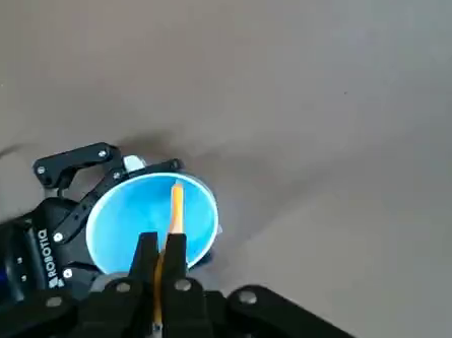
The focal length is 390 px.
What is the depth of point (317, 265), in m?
0.295
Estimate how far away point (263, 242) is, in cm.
30.5
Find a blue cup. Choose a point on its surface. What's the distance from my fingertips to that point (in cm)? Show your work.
Where the fingertips would meet: pixel (165, 250), depth ~ 15.6 cm
Blue cup: pixel (135, 207), depth ~ 26.9 cm
Forward = object depth - fingertip depth = 26.9 - 15.6 = 11.3 cm
Right of the fingertips ~ -2.7 cm
Down from the fingertips ~ 1.0 cm
Total distance = sqrt(forward**2 + right**2 + down**2) = sqrt(11.3**2 + (-2.7)**2 + 1.0**2) = 11.7 cm
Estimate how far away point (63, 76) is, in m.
0.359
